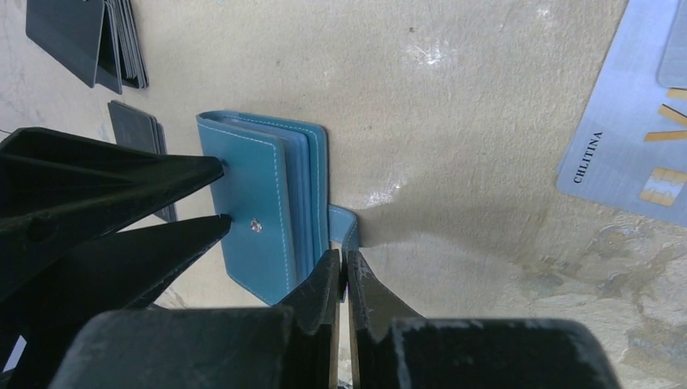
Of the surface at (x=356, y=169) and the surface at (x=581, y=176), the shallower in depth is the surface at (x=581, y=176).
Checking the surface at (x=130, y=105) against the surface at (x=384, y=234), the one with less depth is the surface at (x=384, y=234).
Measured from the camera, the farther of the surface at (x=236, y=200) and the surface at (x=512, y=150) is the surface at (x=236, y=200).
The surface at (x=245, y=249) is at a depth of 203 mm.
